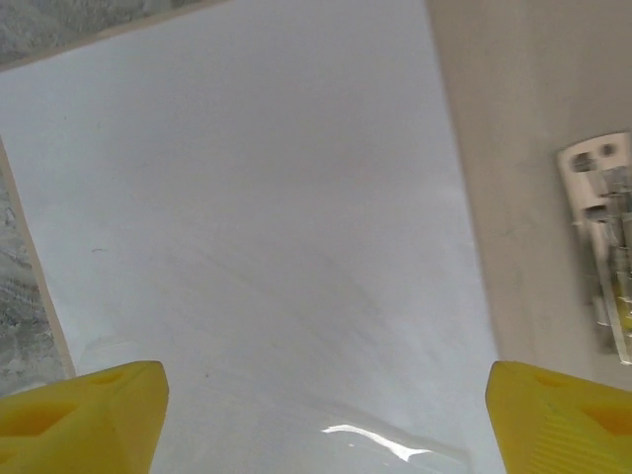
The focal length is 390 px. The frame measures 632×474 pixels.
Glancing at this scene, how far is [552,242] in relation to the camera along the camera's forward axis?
17.7 cm

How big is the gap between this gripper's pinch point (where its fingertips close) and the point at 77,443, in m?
0.05

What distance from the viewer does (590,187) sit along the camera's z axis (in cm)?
17.3

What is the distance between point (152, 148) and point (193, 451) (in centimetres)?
15.7

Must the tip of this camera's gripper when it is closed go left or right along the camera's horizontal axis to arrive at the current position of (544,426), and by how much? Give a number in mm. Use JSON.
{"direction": "right", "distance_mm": 40}

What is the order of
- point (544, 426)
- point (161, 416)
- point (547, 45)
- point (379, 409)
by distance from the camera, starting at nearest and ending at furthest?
point (544, 426), point (161, 416), point (547, 45), point (379, 409)

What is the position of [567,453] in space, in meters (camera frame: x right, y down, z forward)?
(0.041, 0.036, 0.064)

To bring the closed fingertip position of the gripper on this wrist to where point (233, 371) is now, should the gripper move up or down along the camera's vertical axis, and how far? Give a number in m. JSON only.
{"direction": "down", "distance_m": 0.033}

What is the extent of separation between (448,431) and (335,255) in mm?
106

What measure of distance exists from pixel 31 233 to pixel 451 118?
21.3 centimetres

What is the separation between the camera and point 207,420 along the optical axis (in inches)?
7.86

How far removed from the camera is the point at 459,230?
17.9 centimetres

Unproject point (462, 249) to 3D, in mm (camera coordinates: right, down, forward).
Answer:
(66, 5, 180)

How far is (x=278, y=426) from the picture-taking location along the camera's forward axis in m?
0.20

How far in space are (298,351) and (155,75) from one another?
14.9 cm

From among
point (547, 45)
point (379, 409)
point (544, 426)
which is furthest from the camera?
point (379, 409)

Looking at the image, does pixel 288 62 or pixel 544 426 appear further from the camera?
pixel 288 62

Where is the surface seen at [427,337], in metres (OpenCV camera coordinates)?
(0.051, 0.048, 0.187)

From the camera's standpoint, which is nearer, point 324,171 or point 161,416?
point 161,416

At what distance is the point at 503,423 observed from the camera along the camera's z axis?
0.280 feet

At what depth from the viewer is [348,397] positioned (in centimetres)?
19.3

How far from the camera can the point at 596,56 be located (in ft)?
0.55

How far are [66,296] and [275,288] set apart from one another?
0.11m

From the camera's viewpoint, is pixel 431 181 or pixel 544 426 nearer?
pixel 544 426

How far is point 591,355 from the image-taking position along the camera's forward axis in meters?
0.18

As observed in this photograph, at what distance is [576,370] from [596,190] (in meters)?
0.09

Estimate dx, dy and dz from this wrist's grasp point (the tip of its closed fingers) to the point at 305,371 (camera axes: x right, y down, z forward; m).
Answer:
(-0.009, 0.032, 0.100)
